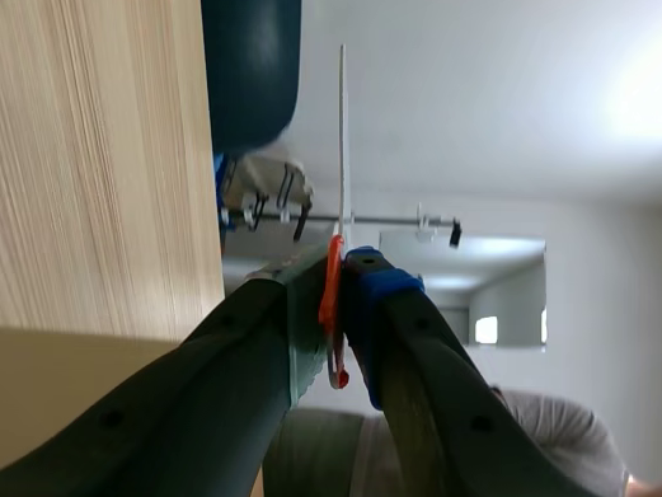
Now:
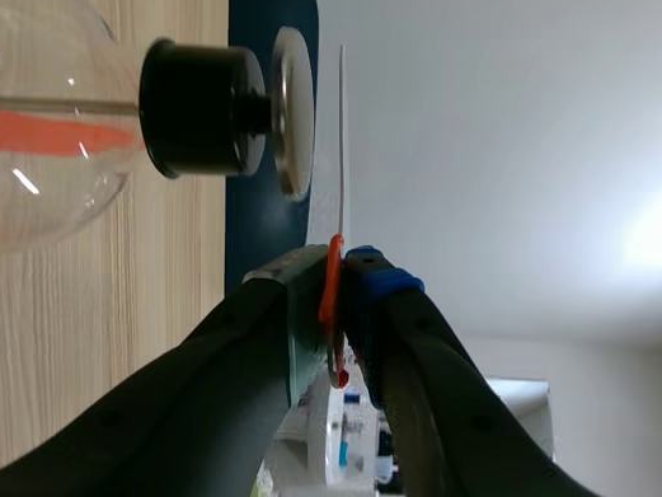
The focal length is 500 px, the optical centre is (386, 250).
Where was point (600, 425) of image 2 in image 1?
[591, 281]
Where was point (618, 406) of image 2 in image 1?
[610, 264]
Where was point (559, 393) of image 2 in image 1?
[555, 253]
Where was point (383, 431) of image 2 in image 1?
hidden
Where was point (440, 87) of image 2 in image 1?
out of view
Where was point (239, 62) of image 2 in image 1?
moved
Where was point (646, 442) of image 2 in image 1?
[633, 298]
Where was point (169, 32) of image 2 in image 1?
out of view
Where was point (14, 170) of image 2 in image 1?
out of view
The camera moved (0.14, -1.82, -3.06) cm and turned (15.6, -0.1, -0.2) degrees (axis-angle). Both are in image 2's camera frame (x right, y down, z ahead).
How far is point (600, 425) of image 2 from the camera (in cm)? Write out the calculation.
Match in image 1: (591, 281)
Lens distortion: small
Without the rotation = (591, 281) rotated by (-15.6, 0.1, 0.2) degrees = (603, 424)
Disparity in x = 603 - 600 = 3 px, too small to triangulate
Depth by eye ≈ 241.1 cm
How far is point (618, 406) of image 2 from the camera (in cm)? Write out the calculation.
Match in image 1: (610, 264)
Lens distortion: small
Without the rotation = (610, 264) rotated by (-15.6, 0.1, 0.2) degrees = (621, 406)
Disparity in x = 621 - 618 = 3 px, too small to triangulate
Depth by eye ≈ 244.8 cm
